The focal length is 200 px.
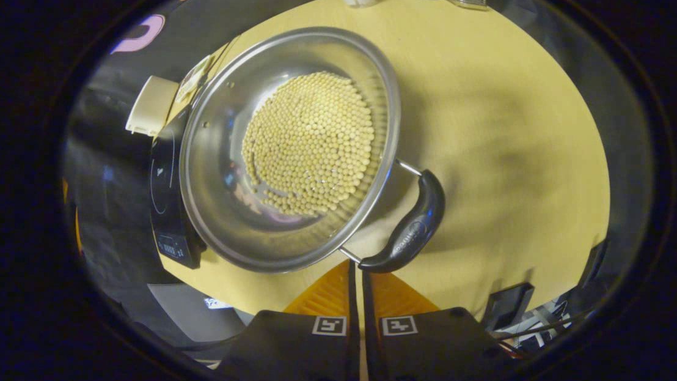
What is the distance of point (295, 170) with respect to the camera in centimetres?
21.5

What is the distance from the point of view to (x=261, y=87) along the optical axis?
231mm

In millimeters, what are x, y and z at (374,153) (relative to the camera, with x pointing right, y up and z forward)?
(33, 39, 179)

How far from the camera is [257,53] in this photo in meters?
0.178

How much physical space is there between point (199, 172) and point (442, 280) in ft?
1.088

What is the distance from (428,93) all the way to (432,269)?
0.678 ft

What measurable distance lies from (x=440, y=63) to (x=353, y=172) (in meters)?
0.185

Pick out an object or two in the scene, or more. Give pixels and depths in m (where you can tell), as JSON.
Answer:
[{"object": "steel pot", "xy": [222, 161], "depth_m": 0.251}, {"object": "wooden table", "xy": [515, 111], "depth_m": 0.131}, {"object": "black induction cooktop", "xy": [162, 185]}]

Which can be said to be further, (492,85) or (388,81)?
(492,85)

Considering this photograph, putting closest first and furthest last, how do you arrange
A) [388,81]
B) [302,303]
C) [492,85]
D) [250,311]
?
[302,303] < [388,81] < [492,85] < [250,311]

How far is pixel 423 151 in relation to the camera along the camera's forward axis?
17.2cm

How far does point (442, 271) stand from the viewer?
0.158 m

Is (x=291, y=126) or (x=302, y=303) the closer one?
(x=302, y=303)

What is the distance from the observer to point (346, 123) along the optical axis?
0.192m

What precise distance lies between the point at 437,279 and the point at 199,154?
34.4 centimetres

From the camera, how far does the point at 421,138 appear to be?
0.173 meters

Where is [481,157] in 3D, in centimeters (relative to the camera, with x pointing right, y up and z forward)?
(13.6, 3.5, 14.9)

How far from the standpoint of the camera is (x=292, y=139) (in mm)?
217
